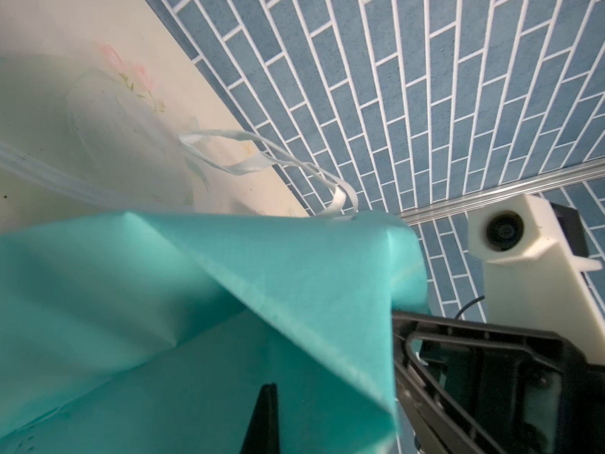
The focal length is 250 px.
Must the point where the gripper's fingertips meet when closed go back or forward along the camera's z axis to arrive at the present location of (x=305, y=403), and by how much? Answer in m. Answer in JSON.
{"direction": "back", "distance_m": 0.018}

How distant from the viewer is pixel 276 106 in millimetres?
514

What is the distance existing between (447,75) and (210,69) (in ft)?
1.373

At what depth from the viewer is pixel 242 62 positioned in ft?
1.452

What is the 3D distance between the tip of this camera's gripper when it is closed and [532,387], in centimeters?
10.1

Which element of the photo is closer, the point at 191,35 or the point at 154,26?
the point at 154,26

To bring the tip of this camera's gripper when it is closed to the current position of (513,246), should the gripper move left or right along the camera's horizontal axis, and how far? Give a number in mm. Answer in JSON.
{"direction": "right", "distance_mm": 117}

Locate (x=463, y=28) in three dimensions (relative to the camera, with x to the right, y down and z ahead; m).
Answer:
(0.240, -0.281, 0.434)

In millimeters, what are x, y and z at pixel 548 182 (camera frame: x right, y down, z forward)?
(634, -105, 740)

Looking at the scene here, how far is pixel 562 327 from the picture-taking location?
0.126 m

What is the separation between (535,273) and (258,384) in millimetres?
143

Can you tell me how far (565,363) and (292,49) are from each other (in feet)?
1.556

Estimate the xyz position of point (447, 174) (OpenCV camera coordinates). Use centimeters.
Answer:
(37.5, -12.6, 72.0)

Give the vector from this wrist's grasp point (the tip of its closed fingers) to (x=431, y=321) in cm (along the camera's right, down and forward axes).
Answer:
(6.0, -2.1, 1.4)

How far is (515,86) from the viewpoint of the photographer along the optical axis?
1.727 feet

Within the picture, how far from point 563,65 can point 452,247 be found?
1.364 ft

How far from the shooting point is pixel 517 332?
11.1 cm

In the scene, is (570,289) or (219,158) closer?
(570,289)

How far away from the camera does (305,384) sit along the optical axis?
0.078 metres

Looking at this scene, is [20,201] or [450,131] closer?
[20,201]

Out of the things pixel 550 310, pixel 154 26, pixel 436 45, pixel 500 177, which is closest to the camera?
pixel 550 310

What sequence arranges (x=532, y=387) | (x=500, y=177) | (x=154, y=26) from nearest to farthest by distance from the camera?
(x=532, y=387) → (x=154, y=26) → (x=500, y=177)

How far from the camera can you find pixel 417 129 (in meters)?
0.588

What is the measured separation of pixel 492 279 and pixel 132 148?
12.93 inches

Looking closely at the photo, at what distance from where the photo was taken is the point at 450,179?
738mm

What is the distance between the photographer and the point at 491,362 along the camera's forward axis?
11.6 centimetres

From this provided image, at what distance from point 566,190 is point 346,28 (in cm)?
71.5
